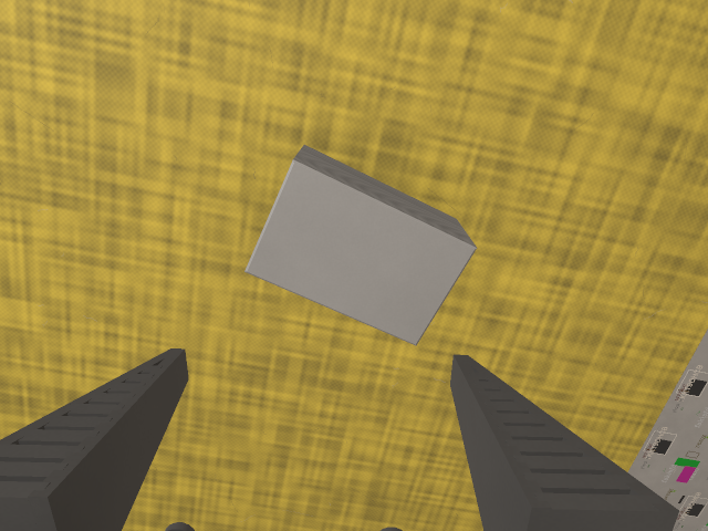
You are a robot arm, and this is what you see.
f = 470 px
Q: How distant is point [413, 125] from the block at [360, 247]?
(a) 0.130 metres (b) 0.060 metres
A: b
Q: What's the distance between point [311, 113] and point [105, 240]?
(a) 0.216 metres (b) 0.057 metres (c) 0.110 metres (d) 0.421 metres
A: c
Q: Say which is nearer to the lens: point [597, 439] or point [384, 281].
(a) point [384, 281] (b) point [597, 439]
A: a
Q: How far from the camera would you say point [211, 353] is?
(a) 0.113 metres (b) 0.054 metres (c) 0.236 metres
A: c
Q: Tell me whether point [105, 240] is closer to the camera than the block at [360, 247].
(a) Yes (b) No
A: b
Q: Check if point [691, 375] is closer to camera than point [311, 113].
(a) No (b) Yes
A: a
